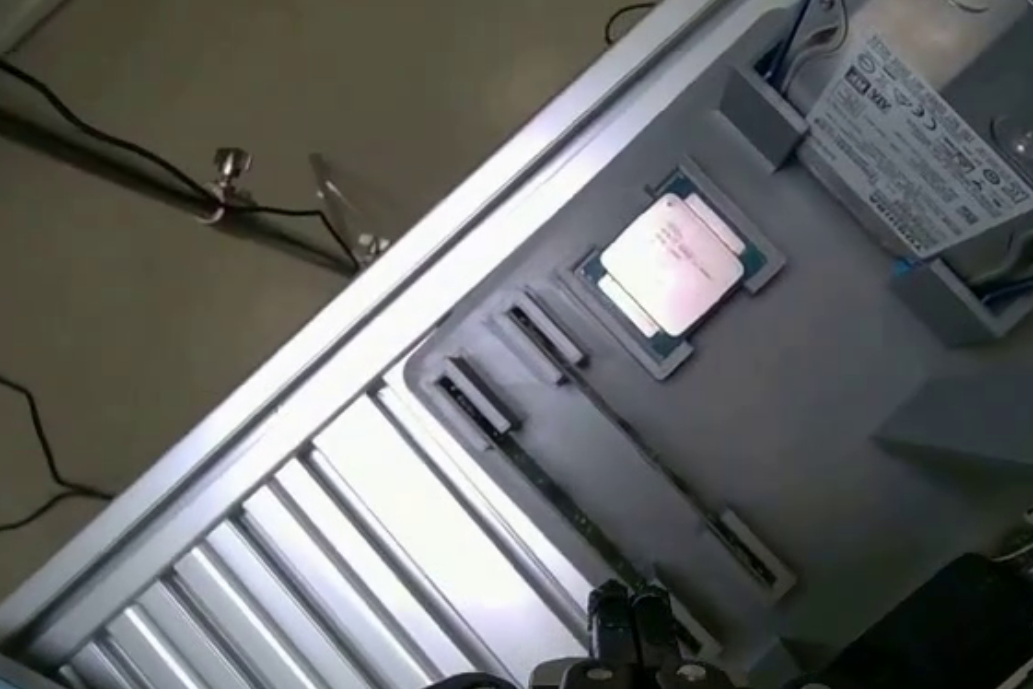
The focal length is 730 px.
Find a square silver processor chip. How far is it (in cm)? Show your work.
Pixel: (673, 262)
Edge pixels: (635, 220), (717, 302)
Size in the image = √((717 − 635)² + (302 − 220)²) = 116 px
Actual size ≈ 4.2 cm
Distance from the camera = focal length × actual size ÷ size in the image = 730 × 4.2 ÷ 116 = 26.4 cm
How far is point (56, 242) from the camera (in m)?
1.24
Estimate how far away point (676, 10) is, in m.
0.28
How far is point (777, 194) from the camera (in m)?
0.27
